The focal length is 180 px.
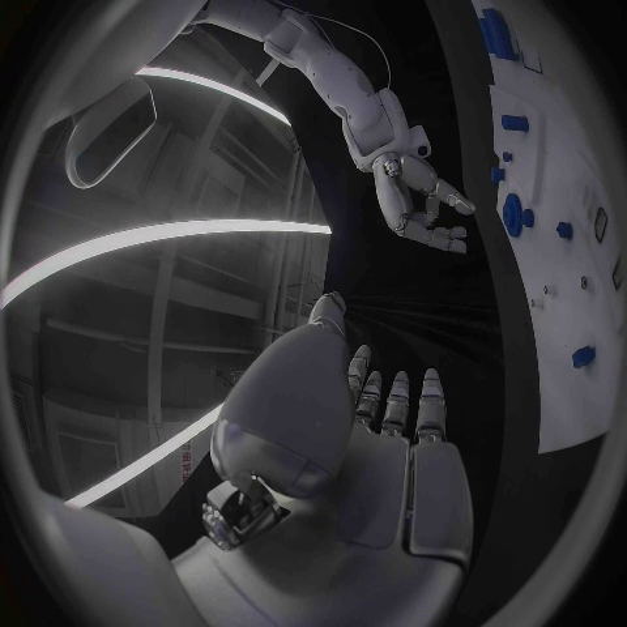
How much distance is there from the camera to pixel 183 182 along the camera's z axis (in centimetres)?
162.7

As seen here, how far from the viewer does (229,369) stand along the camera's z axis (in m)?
2.32

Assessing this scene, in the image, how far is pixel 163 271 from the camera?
1.50m

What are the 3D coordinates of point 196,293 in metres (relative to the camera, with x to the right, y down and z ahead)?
(-1.432, -0.200, 1.830)

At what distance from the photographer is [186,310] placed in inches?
74.42

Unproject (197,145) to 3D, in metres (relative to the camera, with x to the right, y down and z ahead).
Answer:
(-1.610, -1.849, 1.662)

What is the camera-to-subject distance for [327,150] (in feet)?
4.06

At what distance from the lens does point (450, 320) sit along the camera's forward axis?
2.641 feet

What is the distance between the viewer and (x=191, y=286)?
5.841ft

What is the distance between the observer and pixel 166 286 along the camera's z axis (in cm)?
153.4

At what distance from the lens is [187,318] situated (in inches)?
75.14
